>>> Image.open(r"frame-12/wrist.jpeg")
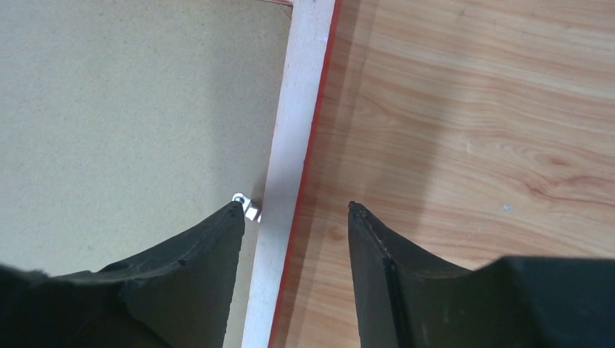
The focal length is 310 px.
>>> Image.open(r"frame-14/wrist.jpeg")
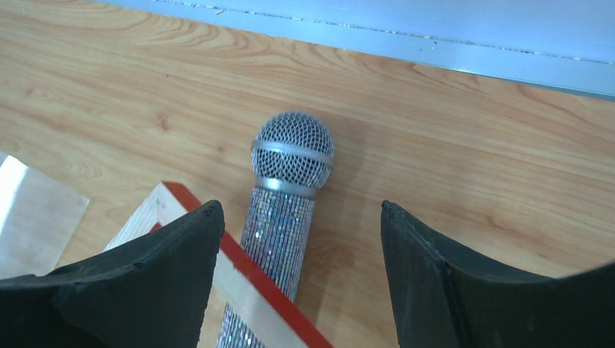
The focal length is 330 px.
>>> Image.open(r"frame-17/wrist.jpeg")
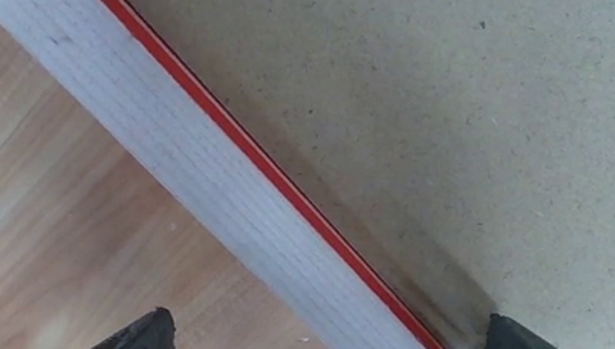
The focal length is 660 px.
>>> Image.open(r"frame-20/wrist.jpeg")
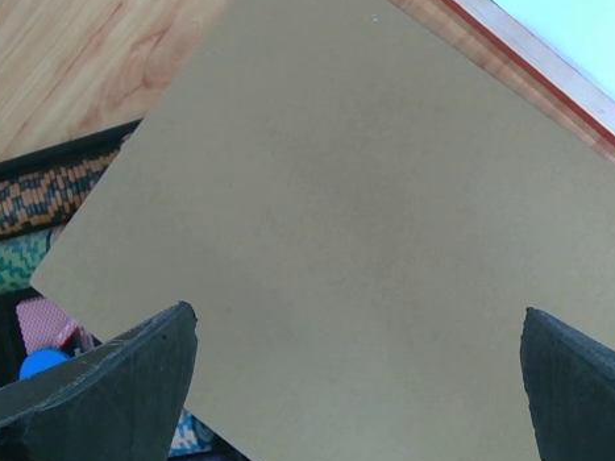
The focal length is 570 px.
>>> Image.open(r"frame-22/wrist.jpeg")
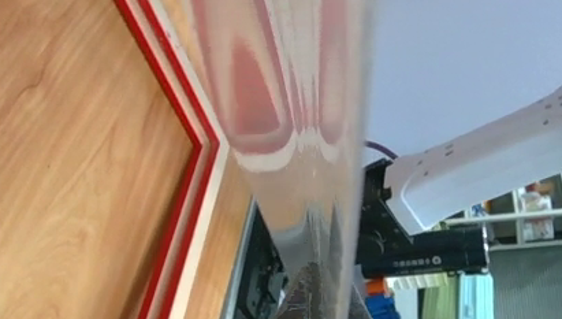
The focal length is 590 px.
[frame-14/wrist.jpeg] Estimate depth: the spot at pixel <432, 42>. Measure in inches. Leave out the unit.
9.4
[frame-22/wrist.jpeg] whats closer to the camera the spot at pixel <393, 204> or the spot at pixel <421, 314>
spot at pixel <393, 204>
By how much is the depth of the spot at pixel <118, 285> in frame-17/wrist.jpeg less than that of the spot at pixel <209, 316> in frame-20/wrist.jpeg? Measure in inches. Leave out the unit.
9.5
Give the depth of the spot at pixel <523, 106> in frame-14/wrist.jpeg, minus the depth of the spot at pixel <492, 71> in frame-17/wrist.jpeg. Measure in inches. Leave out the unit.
2.9
